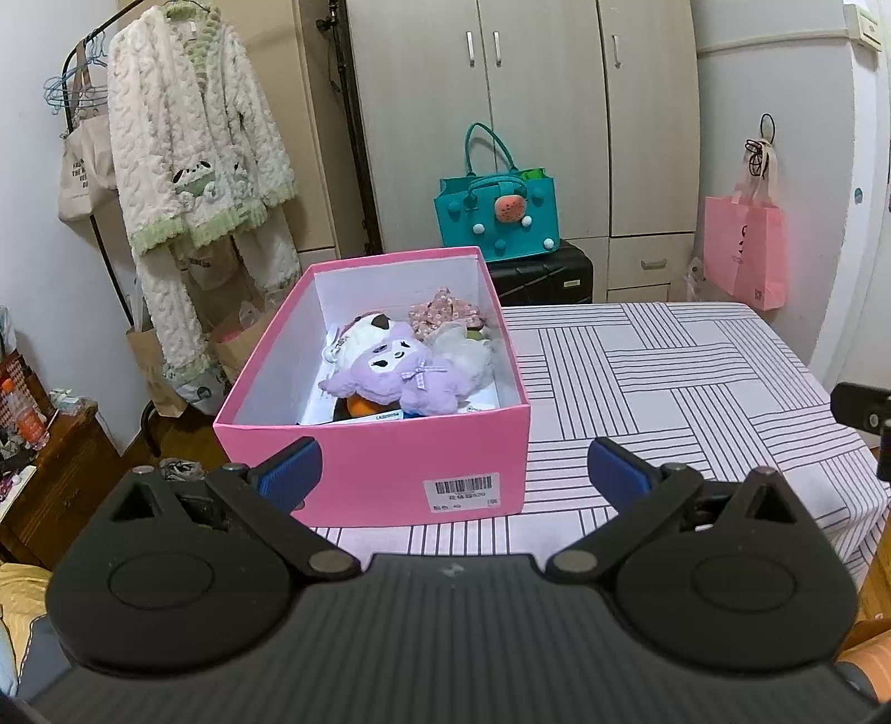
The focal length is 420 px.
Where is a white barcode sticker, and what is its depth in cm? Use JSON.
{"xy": [462, 493], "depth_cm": 26.2}
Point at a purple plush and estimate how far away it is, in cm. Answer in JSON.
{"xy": [400, 368], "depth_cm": 33.4}
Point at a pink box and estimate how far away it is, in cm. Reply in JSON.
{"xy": [378, 468], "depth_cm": 24.5}
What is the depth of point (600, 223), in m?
1.162
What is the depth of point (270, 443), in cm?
23.3
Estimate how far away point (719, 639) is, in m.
0.035
